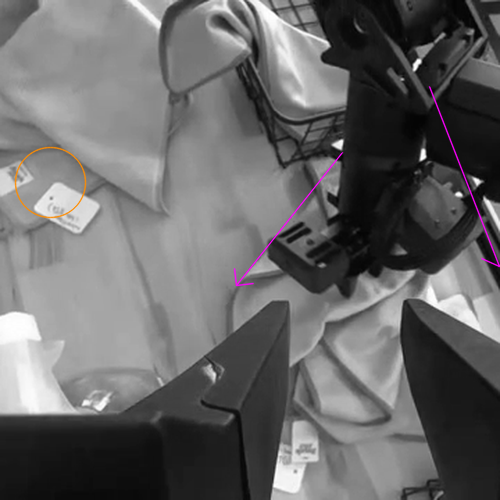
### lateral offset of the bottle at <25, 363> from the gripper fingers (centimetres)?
Left: 11.3 cm.

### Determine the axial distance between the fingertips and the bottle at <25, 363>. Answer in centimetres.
~3.7 cm.

